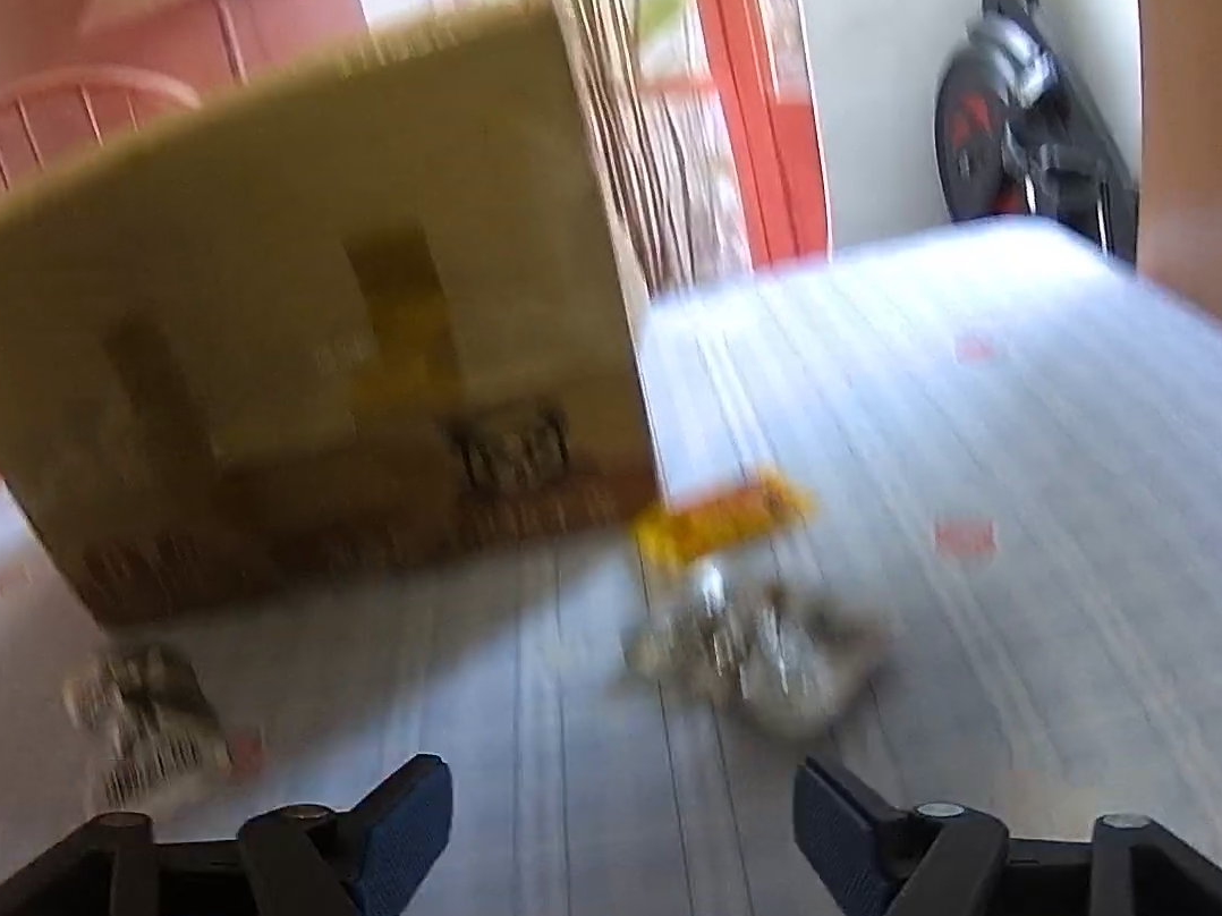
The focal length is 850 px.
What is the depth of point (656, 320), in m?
0.520
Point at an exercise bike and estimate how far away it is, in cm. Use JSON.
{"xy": [1024, 138], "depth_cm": 85.4}
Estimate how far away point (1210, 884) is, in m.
0.065
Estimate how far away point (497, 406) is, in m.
0.311
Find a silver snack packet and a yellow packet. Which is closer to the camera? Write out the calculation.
Silver snack packet: pixel (785, 655), depth: about 26.7 cm
Yellow packet: pixel (678, 532), depth: about 33.3 cm
Depths: 26.7 < 33.3
Answer: silver snack packet
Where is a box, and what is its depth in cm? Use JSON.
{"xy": [325, 322], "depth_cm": 28.3}
